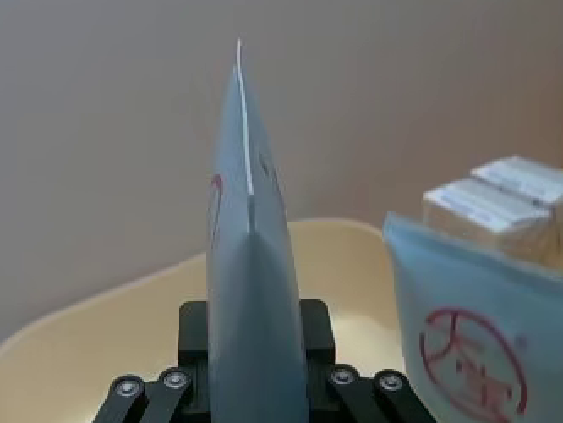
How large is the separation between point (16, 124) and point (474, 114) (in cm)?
30.9

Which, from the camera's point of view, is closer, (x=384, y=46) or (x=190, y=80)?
(x=190, y=80)

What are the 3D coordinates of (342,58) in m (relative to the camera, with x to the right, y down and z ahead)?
(0.037, -0.096, 0.419)

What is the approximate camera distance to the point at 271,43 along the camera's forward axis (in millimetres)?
395

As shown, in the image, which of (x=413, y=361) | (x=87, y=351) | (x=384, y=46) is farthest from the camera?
(x=384, y=46)

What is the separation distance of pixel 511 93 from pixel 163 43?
0.261 meters

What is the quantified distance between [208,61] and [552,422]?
26.7 centimetres

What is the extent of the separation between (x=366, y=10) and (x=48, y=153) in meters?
0.211

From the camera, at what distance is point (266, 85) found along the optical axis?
40.2 centimetres

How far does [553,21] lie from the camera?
19.00 inches

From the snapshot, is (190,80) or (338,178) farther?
(338,178)

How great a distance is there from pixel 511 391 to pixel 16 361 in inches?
11.02

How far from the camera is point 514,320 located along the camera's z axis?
0.612 feet

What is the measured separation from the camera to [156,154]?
387 millimetres

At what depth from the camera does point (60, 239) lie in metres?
0.379

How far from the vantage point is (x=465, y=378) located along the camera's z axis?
0.209 m

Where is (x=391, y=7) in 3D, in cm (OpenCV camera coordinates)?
(6.8, -12.8, 42.1)

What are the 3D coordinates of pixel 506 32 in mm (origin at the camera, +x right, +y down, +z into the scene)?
(154, -123, 467)

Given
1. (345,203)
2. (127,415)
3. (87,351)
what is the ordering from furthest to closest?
(345,203) → (87,351) → (127,415)

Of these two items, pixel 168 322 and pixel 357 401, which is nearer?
pixel 357 401

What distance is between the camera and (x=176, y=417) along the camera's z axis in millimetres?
150

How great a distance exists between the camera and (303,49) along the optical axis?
15.95 inches

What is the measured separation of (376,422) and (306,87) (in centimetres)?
29.4
